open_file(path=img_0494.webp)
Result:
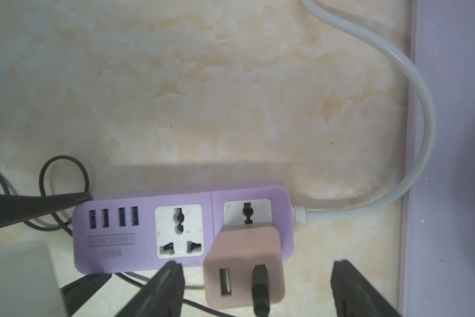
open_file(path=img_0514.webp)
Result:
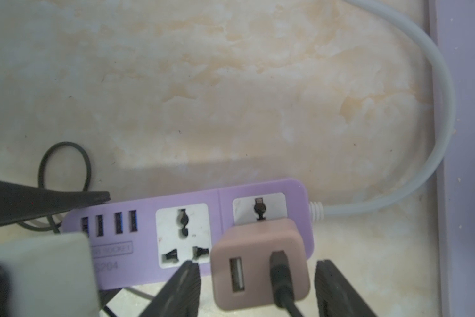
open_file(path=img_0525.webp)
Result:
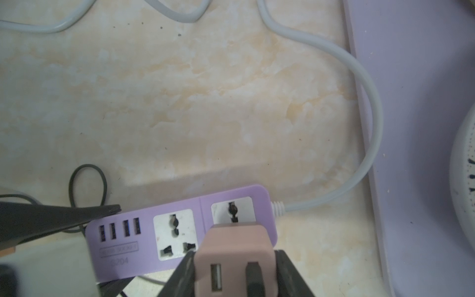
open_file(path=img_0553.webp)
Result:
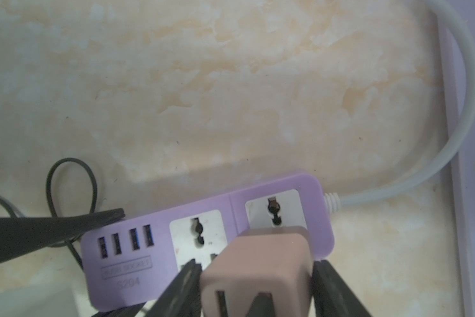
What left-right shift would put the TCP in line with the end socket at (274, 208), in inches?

0.3 inches right, approximately.

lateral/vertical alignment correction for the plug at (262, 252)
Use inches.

Adjust 0.1 inches right and 0.3 inches up.

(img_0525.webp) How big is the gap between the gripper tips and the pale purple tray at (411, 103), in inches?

The fingertips are 7.8 inches from the pale purple tray at (411, 103).

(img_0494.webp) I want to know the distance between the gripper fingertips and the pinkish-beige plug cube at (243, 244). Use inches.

I'd put it at 1.1 inches.

